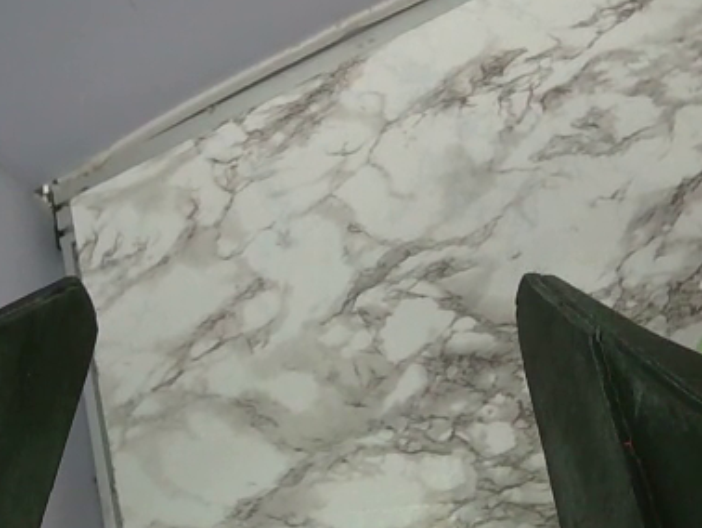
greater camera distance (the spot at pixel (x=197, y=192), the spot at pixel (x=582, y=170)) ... The spot at pixel (x=197, y=192)
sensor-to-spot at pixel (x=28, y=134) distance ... 26.1 inches
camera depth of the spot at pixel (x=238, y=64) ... 26.2 inches
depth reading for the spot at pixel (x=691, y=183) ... 20.3 inches
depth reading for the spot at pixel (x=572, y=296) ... 5.1 inches
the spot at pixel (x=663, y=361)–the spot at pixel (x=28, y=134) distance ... 26.5 inches
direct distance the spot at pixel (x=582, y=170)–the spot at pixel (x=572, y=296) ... 17.4 inches
